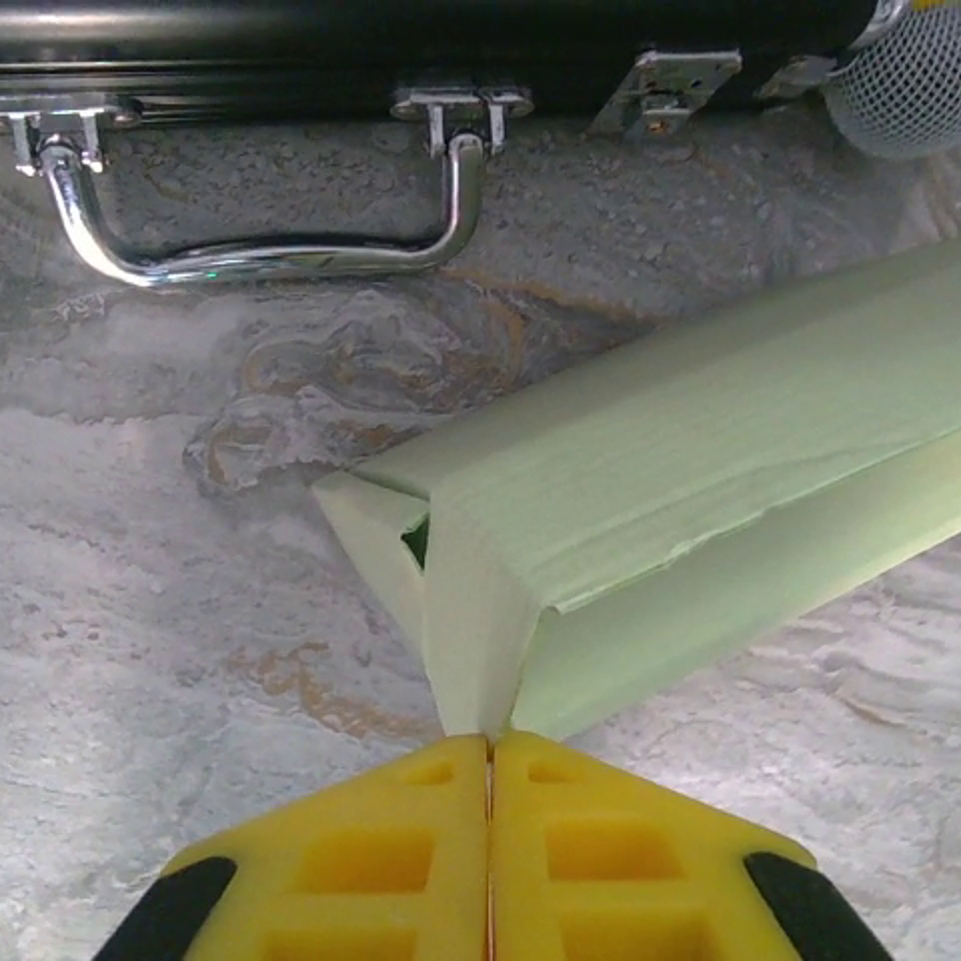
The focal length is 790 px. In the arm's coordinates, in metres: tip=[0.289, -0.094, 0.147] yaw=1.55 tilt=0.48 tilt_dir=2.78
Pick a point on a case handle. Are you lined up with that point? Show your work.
Case handle: at (265, 251)
Going straight down, the gripper lands at: (405, 605)
Gap right in the image ≈ -0.037 m
Gap up in the image ≈ 0.096 m
Image right, in the arm's axes = (cos(yaw), sin(yaw)) = (cos(1.55), sin(1.55)) = (0.021, 1.000)
Image up, in the arm's axes = (-sin(yaw), cos(yaw)) = (-1.000, 0.021)
Move = gap right × image right + gap up × image up = -0.037 × (0.021, 1.000) + 0.096 × (-1.000, 0.021) = (-0.097, -0.035) m
New position = tip + move = (0.289, -0.094) + (-0.097, -0.035) = (0.192, -0.129) m
Distance to move = √((-0.097)² + (-0.035)²) = 0.103 m
Lined up (within 0.02 m)? 0.103 ≥ 0.02, so no
